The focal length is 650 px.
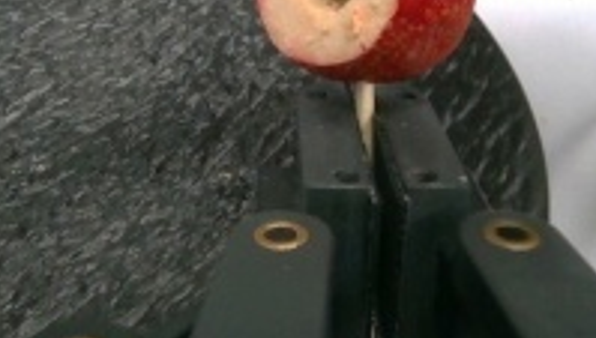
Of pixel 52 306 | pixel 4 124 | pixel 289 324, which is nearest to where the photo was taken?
pixel 289 324

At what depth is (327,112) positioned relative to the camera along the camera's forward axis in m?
0.096

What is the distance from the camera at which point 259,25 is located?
0.207 m

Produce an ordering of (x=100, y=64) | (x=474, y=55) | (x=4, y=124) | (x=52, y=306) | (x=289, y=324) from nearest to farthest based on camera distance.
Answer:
(x=289, y=324) < (x=52, y=306) < (x=4, y=124) < (x=100, y=64) < (x=474, y=55)

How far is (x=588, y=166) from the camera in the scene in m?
0.228

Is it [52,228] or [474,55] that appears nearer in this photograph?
[52,228]

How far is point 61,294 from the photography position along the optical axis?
0.138m

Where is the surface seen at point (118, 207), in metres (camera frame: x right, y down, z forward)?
(-0.043, 0.009, 0.157)

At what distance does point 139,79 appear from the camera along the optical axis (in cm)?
18.2

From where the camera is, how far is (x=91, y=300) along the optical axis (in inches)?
5.51

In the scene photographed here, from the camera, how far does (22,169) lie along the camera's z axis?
15.5cm

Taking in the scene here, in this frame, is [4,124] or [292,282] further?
[4,124]

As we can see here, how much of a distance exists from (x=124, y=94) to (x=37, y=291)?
0.062 m

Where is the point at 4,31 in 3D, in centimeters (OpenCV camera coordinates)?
(-8.1, -3.8, 17.4)

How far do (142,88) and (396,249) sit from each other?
4.71 inches

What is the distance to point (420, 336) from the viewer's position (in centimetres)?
8.1

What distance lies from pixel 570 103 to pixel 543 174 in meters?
0.074

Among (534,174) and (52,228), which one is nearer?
(52,228)

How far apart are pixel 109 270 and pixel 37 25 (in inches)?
3.10

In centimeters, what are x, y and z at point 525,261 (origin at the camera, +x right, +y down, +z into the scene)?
(2.3, 0.9, 6.8)

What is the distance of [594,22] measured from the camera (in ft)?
0.930

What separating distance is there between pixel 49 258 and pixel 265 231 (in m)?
0.086

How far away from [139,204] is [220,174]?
0.023 m
